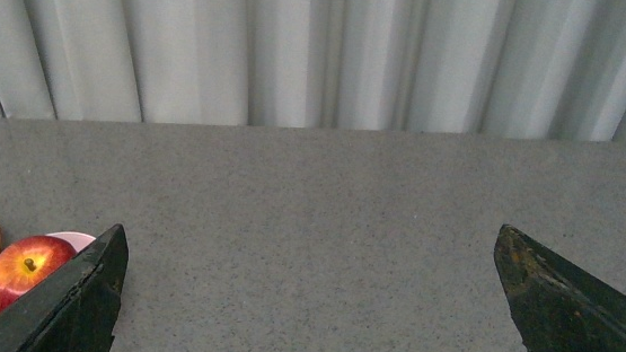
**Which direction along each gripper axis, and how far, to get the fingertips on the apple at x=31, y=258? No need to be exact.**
Your fingertips get to the apple at x=31, y=258 if you move the hand 20cm to the left, 20cm down and 19cm forward.

